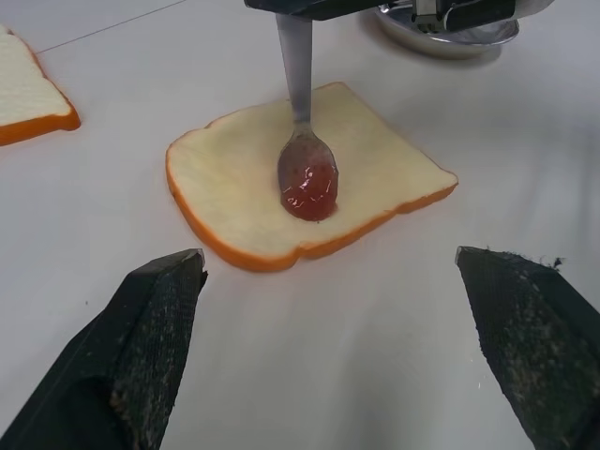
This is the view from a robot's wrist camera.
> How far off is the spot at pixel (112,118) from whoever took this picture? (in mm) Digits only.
221
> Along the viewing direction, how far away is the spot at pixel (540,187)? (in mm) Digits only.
224
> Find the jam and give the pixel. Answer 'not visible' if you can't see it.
(310,188)
